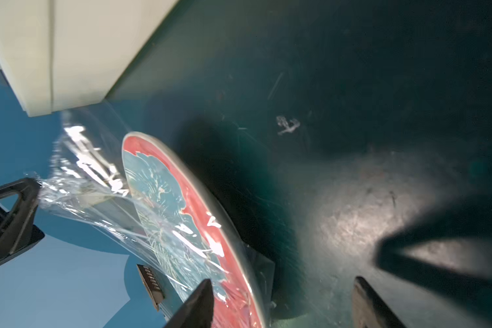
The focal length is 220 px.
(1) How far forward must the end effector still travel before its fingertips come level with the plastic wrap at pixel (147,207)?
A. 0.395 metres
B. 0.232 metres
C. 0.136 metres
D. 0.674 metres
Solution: C.
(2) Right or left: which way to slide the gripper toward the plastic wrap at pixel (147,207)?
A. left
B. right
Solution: A.
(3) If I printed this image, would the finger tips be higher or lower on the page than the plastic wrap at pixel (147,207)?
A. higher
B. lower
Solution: B.
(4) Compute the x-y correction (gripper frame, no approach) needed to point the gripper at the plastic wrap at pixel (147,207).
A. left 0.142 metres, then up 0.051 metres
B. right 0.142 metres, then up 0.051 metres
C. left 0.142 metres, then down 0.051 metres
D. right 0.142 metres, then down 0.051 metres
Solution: C.
